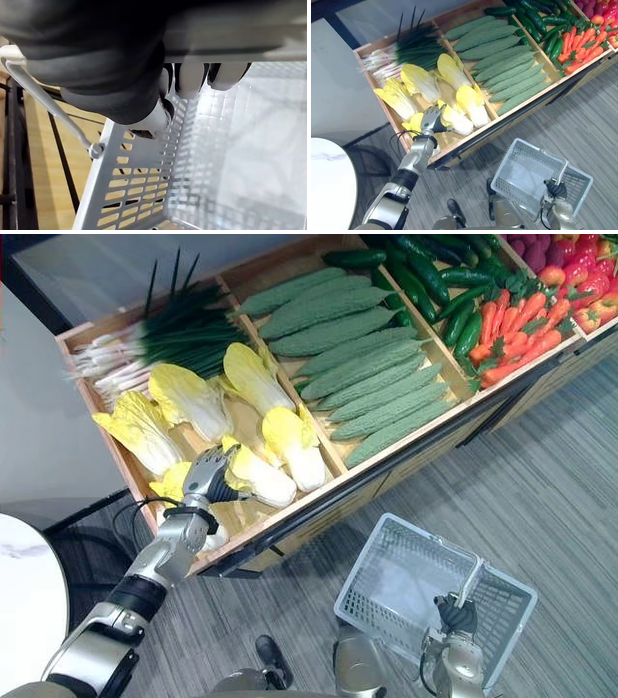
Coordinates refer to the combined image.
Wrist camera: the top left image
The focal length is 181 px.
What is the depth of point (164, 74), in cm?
9.0
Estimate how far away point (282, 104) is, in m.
0.29
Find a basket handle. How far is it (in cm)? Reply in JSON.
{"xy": [306, 20], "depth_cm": 5.4}
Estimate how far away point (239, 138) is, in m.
0.31
